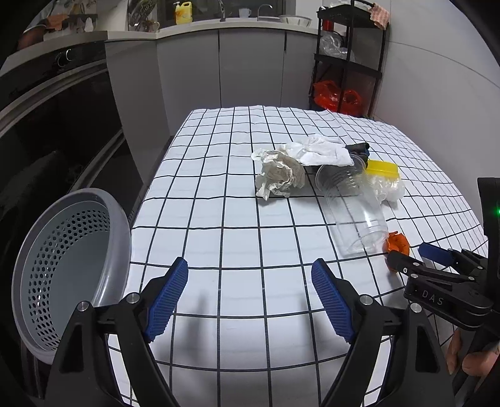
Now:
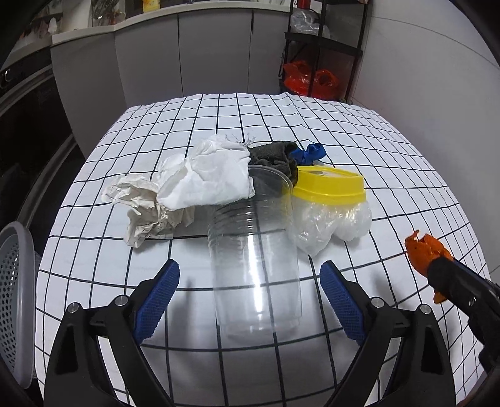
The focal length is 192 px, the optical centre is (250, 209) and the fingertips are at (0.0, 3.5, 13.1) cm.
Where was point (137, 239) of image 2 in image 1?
[269, 193]
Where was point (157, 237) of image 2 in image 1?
[280, 195]
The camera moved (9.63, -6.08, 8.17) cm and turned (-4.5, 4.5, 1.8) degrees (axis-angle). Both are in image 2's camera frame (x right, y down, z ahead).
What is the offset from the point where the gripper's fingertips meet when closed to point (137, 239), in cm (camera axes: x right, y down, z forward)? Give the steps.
In image 1: (269, 193)
Lens distortion: too large to triangulate
Estimated depth ~ 13.8 cm
Right of the camera ~ -9.4 cm
Down from the camera ~ 2.5 cm
Offset = (right, down, depth) - fingertips = (-9.4, 2.5, 13.8) - (0.0, 3.5, 13.1) = (-9.4, -1.0, 0.7) cm
Between the fingers? no
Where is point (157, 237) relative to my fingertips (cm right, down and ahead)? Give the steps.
In image 1: (280, 195)
Lens distortion: too large to triangulate
Estimated depth ~ 14.8 cm
Right of the camera ~ -7.9 cm
Down from the camera ~ 2.4 cm
Offset = (right, down, depth) - fingertips = (-7.9, 2.4, 14.8) - (0.0, 3.5, 13.1) = (-7.9, -1.1, 1.7) cm
Between the fingers? no
